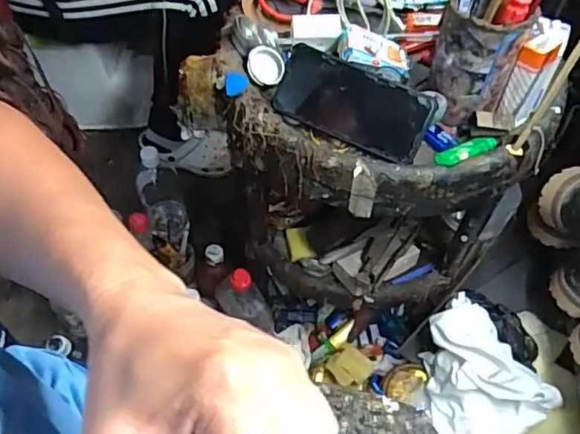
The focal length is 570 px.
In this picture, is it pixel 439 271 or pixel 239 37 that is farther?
pixel 439 271

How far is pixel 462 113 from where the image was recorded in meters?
0.616

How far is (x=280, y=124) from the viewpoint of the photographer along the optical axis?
1.970ft

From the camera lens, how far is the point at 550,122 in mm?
613

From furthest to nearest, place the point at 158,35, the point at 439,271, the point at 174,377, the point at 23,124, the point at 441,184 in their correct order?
the point at 158,35, the point at 439,271, the point at 441,184, the point at 23,124, the point at 174,377

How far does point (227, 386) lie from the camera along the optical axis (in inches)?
8.21

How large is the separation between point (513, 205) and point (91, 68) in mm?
909

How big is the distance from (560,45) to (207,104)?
1.229 ft

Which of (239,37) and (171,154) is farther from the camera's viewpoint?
(171,154)

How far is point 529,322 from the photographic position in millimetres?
871

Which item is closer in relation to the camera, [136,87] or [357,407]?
[357,407]

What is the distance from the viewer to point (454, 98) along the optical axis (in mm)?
606

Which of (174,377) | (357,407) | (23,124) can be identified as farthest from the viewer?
(357,407)

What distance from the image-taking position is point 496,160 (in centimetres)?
57.7

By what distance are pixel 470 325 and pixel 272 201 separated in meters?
0.336

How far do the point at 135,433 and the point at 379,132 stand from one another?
442mm

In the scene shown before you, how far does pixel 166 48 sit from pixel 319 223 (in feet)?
1.486

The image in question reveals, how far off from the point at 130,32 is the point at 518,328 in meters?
0.817

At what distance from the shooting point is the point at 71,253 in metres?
0.285

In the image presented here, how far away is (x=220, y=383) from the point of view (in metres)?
0.209

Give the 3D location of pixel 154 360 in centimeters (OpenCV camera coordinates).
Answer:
(-5.3, 5.6, 22.3)

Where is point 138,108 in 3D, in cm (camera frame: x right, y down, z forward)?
(-33.6, -24.2, 126.7)

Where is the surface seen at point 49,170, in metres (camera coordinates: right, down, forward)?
(-0.147, -0.028, 0.348)
